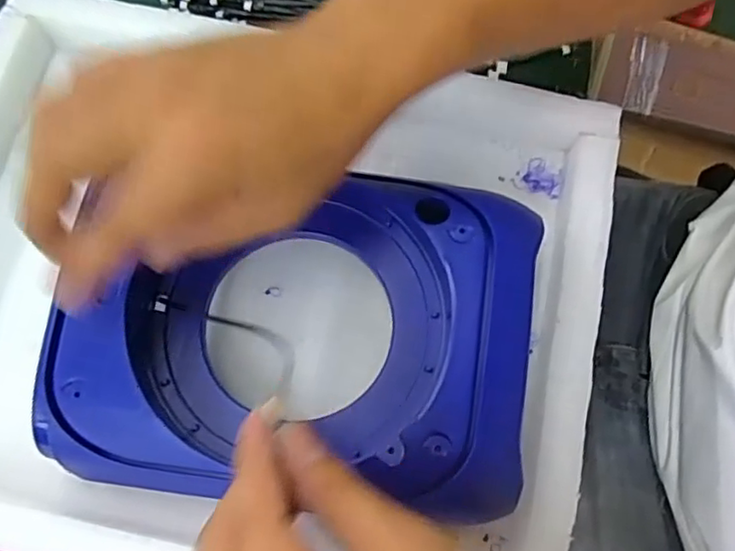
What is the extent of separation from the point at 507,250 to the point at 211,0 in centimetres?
25.1

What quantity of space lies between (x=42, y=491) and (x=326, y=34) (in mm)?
258

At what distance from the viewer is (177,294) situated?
311 mm

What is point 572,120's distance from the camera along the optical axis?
34.2 cm

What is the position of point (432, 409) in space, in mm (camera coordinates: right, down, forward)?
(29, 59, 270)

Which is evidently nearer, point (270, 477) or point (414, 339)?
point (270, 477)

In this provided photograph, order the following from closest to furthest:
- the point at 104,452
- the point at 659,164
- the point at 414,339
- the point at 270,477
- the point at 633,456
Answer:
the point at 270,477
the point at 104,452
the point at 414,339
the point at 633,456
the point at 659,164

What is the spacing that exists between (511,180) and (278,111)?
0.17 metres

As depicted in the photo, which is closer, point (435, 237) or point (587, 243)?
point (435, 237)

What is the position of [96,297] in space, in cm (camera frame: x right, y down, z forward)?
(-11.0, 0.9, 25.0)

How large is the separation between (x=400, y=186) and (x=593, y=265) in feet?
0.35

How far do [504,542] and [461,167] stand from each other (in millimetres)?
204

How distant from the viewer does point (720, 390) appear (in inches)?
14.05

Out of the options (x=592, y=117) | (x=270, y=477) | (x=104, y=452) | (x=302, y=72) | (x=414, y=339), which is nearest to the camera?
(x=270, y=477)

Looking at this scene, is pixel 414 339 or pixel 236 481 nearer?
pixel 236 481

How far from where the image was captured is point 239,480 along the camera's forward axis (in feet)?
0.69

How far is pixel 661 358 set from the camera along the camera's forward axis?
42.6cm

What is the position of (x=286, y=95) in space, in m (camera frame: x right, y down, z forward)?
(-0.031, -0.069, 0.239)

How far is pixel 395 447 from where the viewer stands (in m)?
0.27

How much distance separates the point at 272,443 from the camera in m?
0.22

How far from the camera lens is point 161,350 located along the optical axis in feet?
0.99

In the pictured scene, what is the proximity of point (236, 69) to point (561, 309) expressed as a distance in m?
0.19

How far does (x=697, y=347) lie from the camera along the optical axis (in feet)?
1.24
